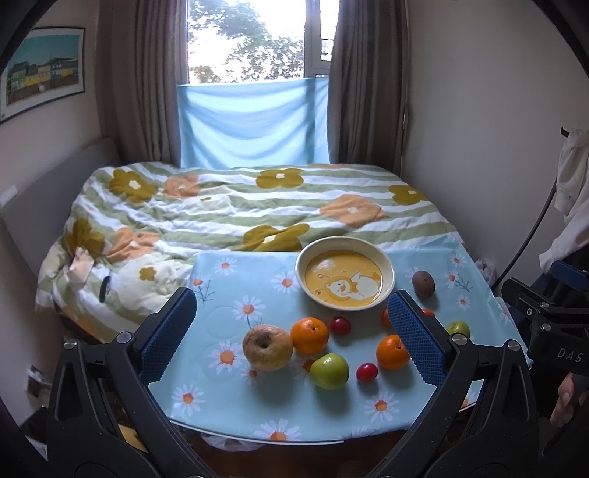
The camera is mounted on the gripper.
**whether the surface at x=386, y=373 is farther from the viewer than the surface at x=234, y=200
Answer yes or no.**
No.

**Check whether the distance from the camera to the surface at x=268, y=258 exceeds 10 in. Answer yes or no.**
Yes.

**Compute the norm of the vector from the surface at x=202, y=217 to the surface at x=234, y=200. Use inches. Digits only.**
7.2

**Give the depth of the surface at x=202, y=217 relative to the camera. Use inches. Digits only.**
38.2

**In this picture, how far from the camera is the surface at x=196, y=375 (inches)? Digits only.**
10.8

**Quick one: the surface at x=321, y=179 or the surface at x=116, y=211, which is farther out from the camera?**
surface at x=321, y=179

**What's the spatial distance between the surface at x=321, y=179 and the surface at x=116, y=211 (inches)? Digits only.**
43.8

